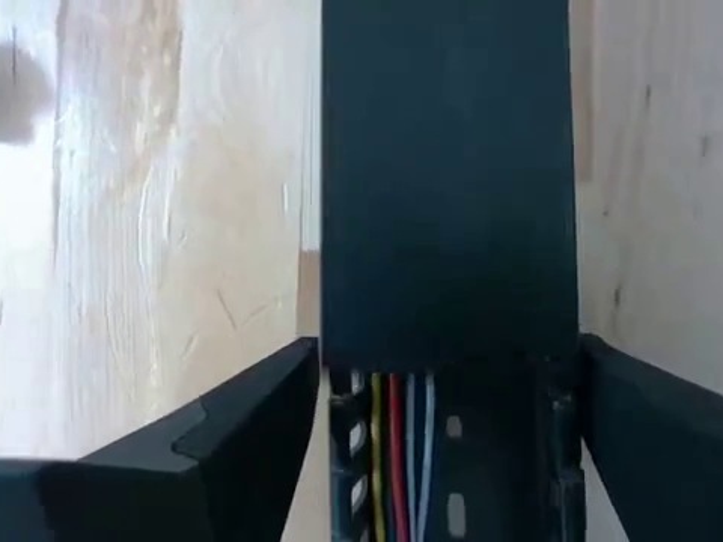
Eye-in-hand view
Report the depth value at the spot at (699, 112). No need to be exact.
Answer:
14cm
What's the depth to the flat black lid located at (446, 166)? No need to be exact.
Answer:
9cm
Please tell me whether the spot at (491, 173) or the spot at (241, 54) is farther from the camera.
Answer:
the spot at (241, 54)
